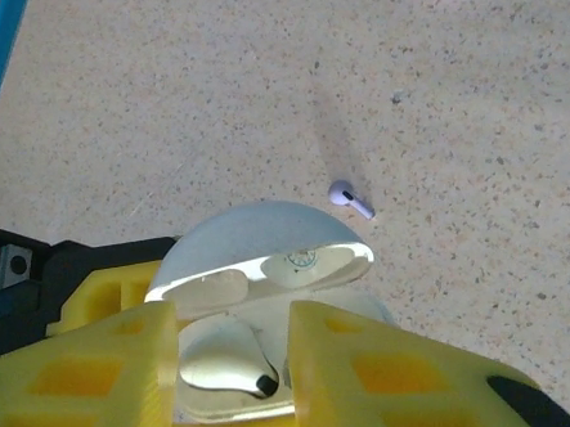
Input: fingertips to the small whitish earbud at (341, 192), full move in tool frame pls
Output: Right by 72 mm, then down by 100 mm, then forward by 204 mm
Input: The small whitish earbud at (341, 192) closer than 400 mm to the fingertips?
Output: Yes
